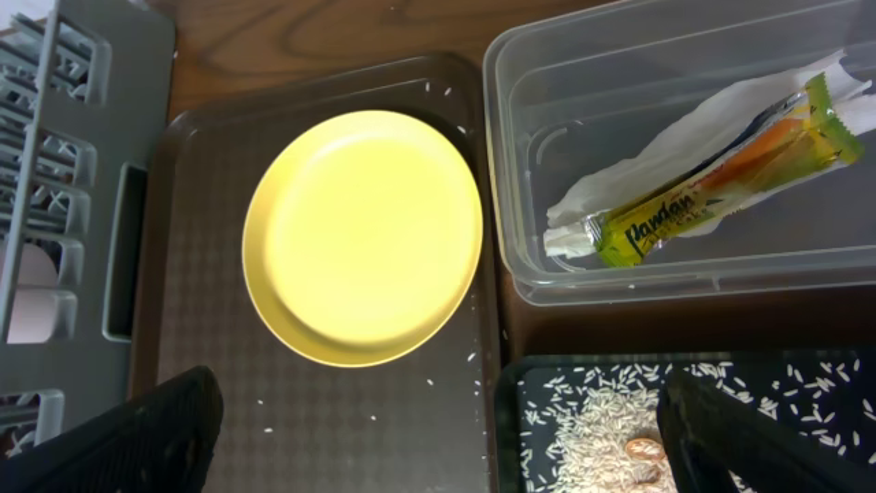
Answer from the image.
Say whether the dish rack located at (86, 59) appears up or down from the plate located at (363, 228) in the image.
up
Which side should the gripper move toward to increase its distance from the dish rack located at (86, 59)?
right
Would advancing the gripper 100 millimetres along its pointing direction leave the fingertips short of the point level with the plate located at (363, 228)?
yep
Which way along the image's horizontal axis does the dish rack located at (86, 59) need to go to meet the plate located at (363, 228)? Reply with left or right.
right
Picture the gripper moving 800 millimetres forward the way it points: would its fingertips end up past the dish rack located at (86, 59)?
yep
